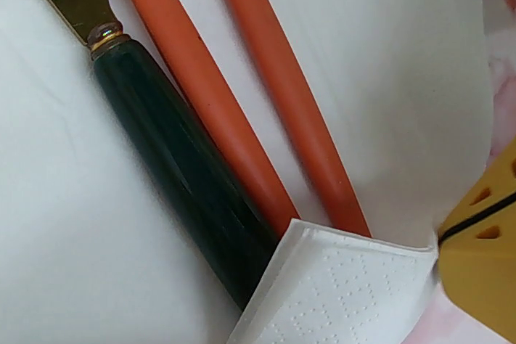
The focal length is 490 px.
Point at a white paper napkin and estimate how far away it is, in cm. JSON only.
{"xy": [22, 318], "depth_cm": 6.9}
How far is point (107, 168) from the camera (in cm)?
8.0
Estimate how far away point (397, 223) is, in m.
0.118
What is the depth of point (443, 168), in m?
0.130
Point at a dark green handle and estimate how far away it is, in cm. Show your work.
Pixel: (207, 194)
Endpoints: (108, 47), (260, 276)
Span in the image = √((260 − 108)² + (276 − 47)²) = 275 px
Physical span ≈ 4.8 cm
Depth = focal length × physical span / span in the image = 490 × 4.8 / 275 = 8.6 cm
